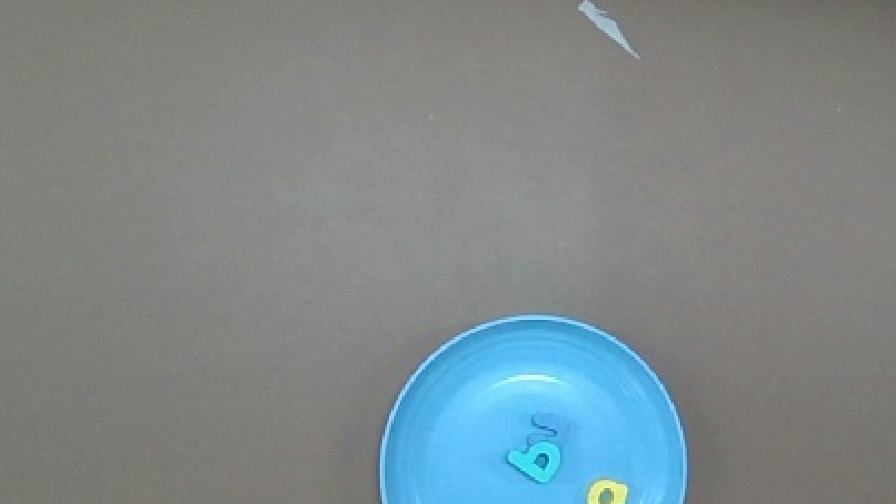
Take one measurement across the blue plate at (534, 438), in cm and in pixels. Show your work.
True span ~ 19.7 cm
Edges: (381, 469), (685, 469)
Span in pixels = 685 - 381 = 304 px
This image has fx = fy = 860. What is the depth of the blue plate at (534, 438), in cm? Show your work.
Distance from the camera = focal length * true span / span in pixels = 860 * 19.7 / 304 = 55.7 cm
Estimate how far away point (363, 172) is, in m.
0.575
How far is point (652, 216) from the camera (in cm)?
59.0
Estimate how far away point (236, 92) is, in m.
0.570
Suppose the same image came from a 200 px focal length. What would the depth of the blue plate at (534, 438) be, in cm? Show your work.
Distance from the camera = focal length * true span / span in pixels = 200 * 19.7 / 304 = 13.0 cm
